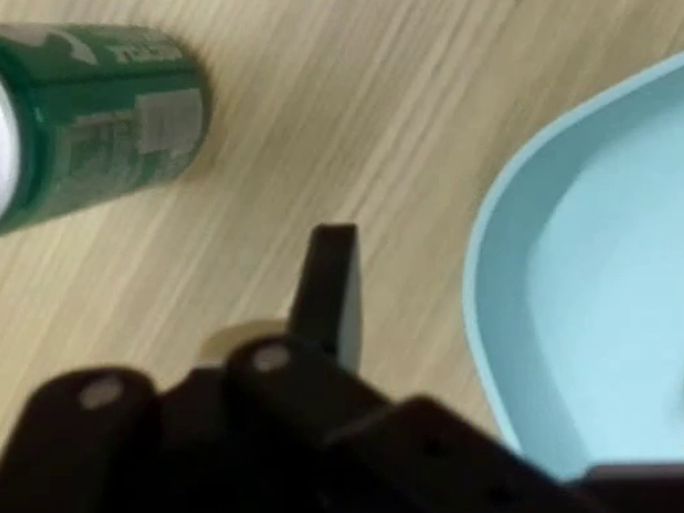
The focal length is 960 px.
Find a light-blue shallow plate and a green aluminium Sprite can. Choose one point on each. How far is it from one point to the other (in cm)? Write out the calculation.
Light-blue shallow plate: pixel (602, 236), depth: about 30.5 cm
Green aluminium Sprite can: pixel (11, 121), depth: about 23.2 cm
Difference across the image: about 15.9 cm
Depth difference = 30.5 - 23.2 = 7.3 cm
Total distance = sqrt(difference across the image^2 + depth difference^2) = sqrt(15.9^2 + 7.3^2) = 17.5 cm
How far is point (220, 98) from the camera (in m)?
0.332
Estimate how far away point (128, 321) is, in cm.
34.9
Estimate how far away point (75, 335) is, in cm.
35.4
